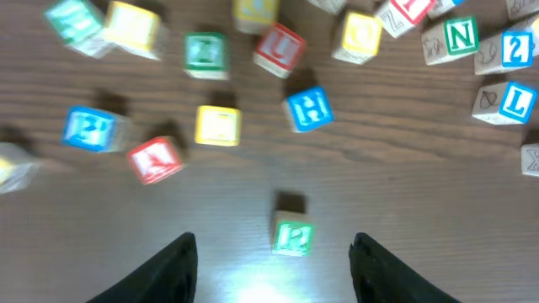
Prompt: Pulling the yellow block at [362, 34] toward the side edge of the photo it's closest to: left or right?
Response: right

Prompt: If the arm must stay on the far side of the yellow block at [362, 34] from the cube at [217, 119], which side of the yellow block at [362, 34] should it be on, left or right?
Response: right

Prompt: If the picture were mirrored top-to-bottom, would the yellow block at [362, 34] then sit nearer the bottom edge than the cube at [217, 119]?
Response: yes

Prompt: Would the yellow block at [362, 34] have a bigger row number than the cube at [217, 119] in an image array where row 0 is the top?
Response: no

